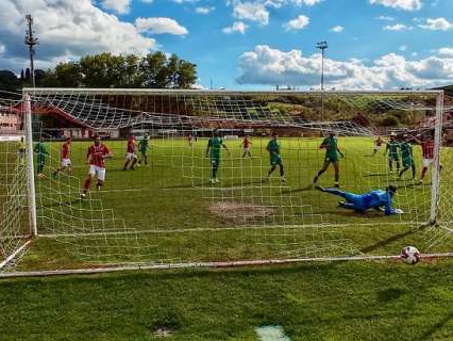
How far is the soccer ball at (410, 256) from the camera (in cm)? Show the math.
Edges: (400, 255), (420, 255)
Real size ≈ 28.9 cm
Size in pixels = 420 - 400 = 20 px
Focal length ≈ 450 px
Distance from the camera = focal length · real size / size in pixels = 450 · 28.9 / 20 = 650.2 cm
